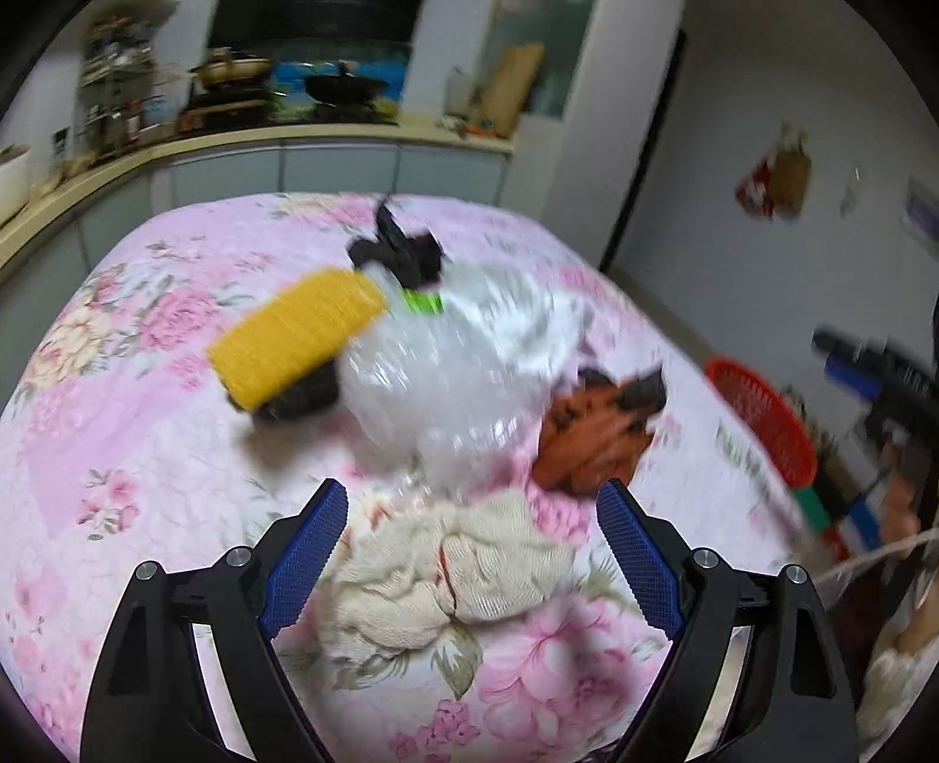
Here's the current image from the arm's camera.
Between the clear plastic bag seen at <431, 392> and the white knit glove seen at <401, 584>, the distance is seventy-five millimetres.
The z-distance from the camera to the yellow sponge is one hundred thirty-eight millimetres.
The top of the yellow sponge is sixty-nine millimetres above the table.
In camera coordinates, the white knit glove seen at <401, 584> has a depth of one hundred four millimetres.
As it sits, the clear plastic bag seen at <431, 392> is fifty-six millimetres tall.
